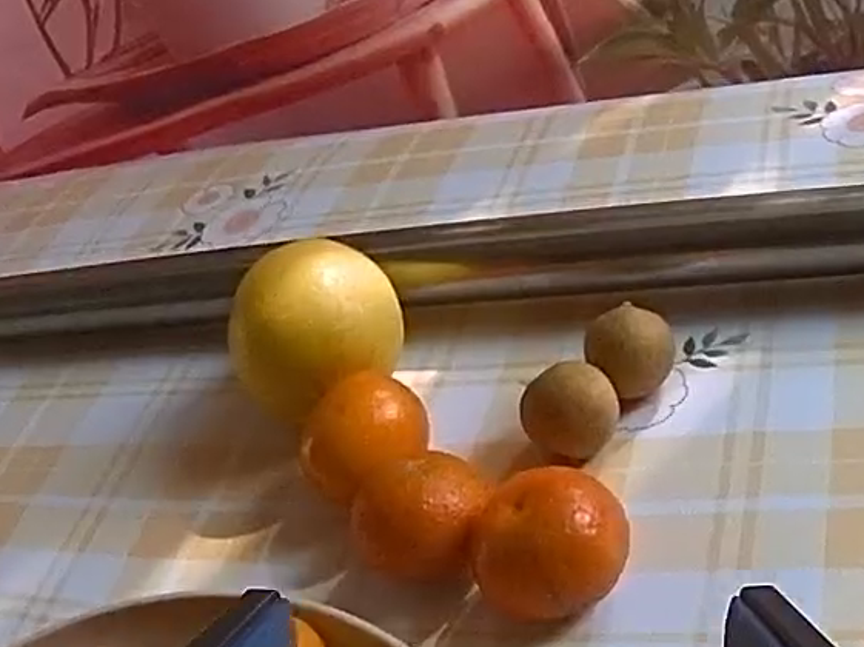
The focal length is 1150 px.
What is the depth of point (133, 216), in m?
0.539
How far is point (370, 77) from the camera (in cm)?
78.2
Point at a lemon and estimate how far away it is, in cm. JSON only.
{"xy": [316, 310], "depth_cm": 34.2}
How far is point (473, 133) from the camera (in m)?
0.509
